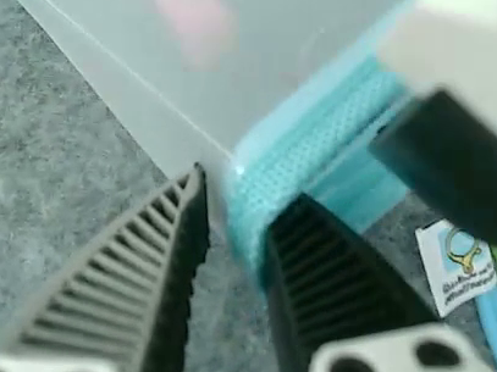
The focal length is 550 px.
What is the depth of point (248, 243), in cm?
10.6
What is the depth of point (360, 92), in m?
0.12
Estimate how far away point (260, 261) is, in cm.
10.5
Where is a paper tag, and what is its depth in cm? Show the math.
Location: (456, 260)
Opposite edges: (427, 273), (490, 253)
Span in pixels = √((490 - 427)² + (273 - 253)²) = 66 px
True span ≈ 2.3 cm
Depth = focal length · true span / span in pixels = 550 · 2.3 / 66 = 19.2 cm
